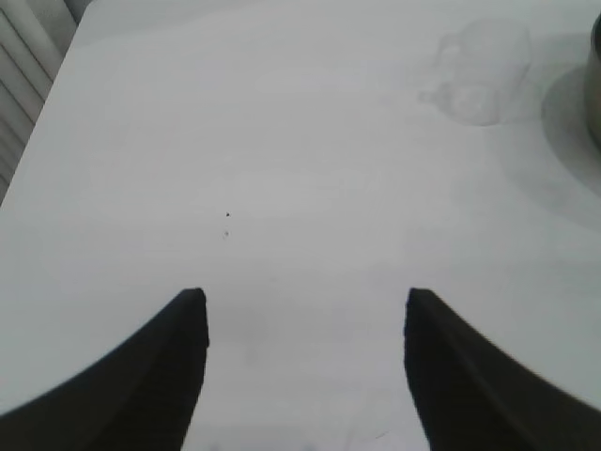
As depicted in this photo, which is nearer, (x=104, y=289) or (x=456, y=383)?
(x=456, y=383)

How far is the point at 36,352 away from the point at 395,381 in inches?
9.33

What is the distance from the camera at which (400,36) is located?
51.7 cm

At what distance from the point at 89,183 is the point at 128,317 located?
0.427ft

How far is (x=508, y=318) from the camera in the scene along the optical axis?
0.33 metres

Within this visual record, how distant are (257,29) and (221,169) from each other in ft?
0.64

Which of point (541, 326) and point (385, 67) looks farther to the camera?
point (385, 67)

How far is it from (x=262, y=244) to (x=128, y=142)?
16.3cm

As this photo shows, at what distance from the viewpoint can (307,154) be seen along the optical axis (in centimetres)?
42.1

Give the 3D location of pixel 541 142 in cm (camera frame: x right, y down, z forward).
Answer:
(20.6, -6.2, 42.7)

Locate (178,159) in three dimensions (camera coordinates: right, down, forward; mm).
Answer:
(-110, -46, 418)

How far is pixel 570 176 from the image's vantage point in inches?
15.94

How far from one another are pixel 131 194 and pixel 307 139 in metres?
0.15

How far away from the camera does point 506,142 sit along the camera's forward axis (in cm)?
42.8

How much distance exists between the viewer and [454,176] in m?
0.41

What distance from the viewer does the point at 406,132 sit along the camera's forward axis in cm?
43.5

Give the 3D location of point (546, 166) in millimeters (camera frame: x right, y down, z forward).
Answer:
(202, -39, 411)

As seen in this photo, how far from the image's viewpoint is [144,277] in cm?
35.4

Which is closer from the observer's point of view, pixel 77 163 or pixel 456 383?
pixel 456 383

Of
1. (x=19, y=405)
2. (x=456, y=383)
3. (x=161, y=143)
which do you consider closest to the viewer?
(x=456, y=383)

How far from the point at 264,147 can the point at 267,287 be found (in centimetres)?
13.5

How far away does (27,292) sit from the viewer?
34.9cm

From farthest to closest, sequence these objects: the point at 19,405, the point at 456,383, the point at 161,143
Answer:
the point at 161,143
the point at 19,405
the point at 456,383
